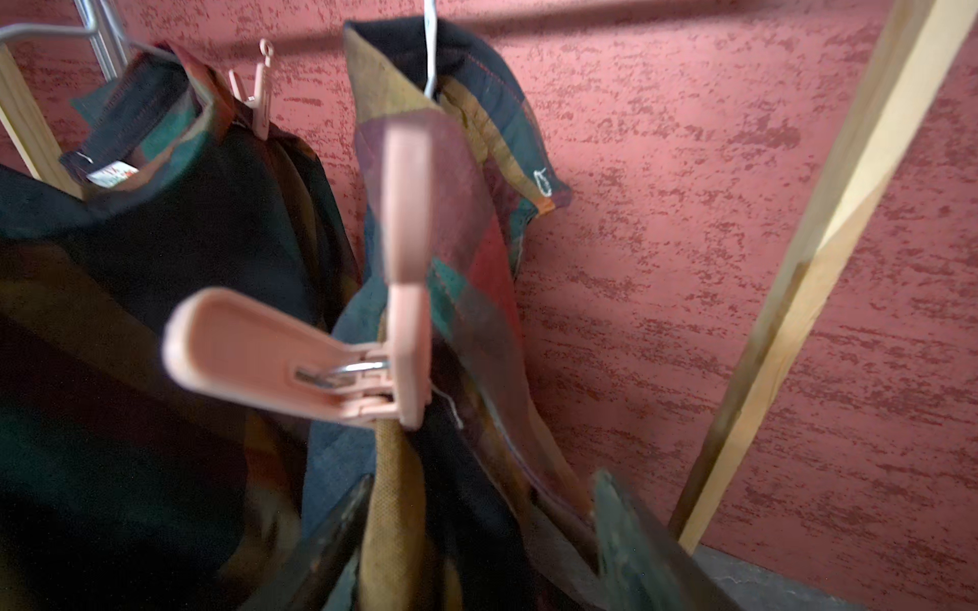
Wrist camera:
Which way to the pink clothespin seen at column 260, row 103 from the tool tip, left or right?
A: left
B: right
A
In image space from the wrist cam, does the gripper go up or down toward the pink clothespin seen at column 260, row 103?
A: up
B: down
A
Distance the end effector must still advance to draw level with the pink clothespin seen at column 260, row 103?
A: 27.1 cm
B: 15.8 cm
A
